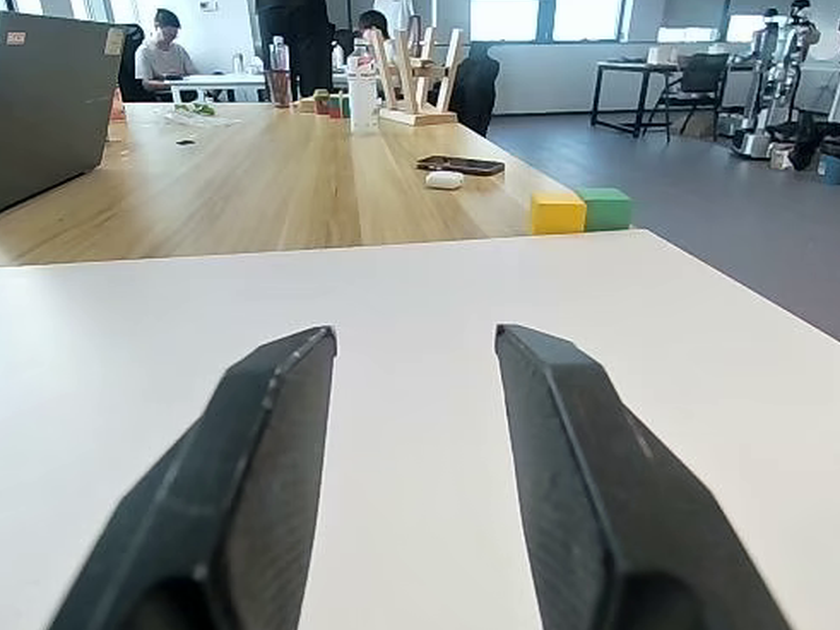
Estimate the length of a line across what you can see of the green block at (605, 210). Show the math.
Physical size ≈ 4.6 cm
Opposite edges: (587, 210), (632, 210)
Apparent size = 632 - 587 = 45 px
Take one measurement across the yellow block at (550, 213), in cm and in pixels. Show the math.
Physical size ≈ 5.2 cm
Opposite edges: (531, 213), (585, 213)
Apparent size = 585 - 531 = 54 px
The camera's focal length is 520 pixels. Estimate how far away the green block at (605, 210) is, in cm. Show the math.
Distance from the camera = focal length * physical size / apparent size = 520 * 4.6 / 45 = 53.2 cm
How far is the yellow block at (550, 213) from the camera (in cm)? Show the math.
Distance from the camera = focal length * physical size / apparent size = 520 * 5.2 / 54 = 50.1 cm
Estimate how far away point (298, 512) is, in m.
0.074
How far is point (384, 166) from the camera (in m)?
0.851
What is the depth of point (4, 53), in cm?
56.4
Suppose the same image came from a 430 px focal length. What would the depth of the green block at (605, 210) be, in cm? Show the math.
Distance from the camera = focal length * physical size / apparent size = 430 * 4.6 / 45 = 44.0 cm
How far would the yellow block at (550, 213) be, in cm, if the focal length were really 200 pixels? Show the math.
Distance from the camera = focal length * physical size / apparent size = 200 * 5.2 / 54 = 19.3 cm
